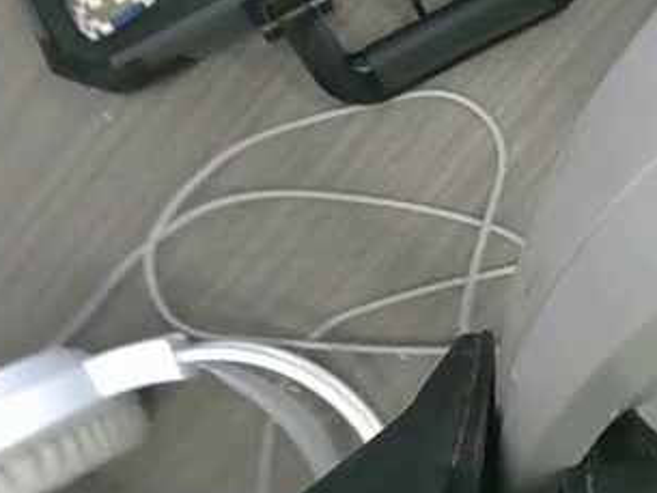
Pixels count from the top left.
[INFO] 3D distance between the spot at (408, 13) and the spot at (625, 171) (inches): 14.4
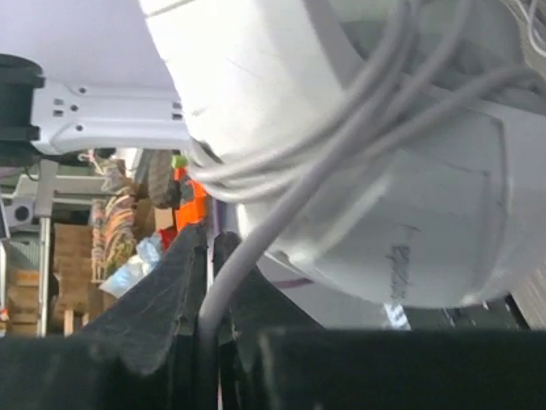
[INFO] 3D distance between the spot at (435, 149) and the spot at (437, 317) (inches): 14.8
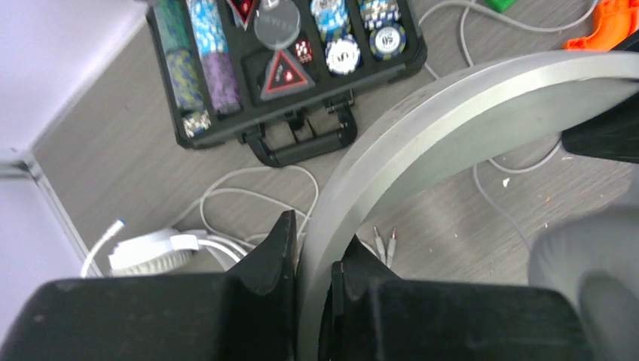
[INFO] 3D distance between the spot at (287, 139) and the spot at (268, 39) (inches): 5.0
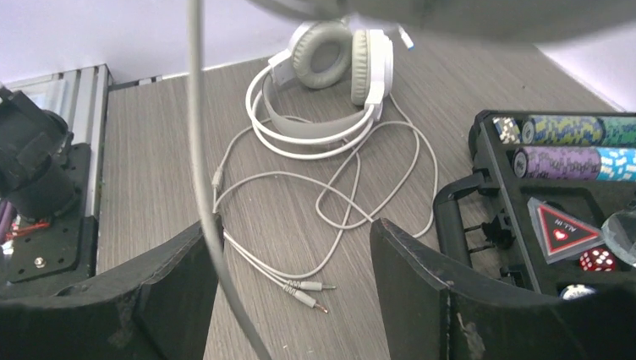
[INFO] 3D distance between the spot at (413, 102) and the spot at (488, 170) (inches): 7.4
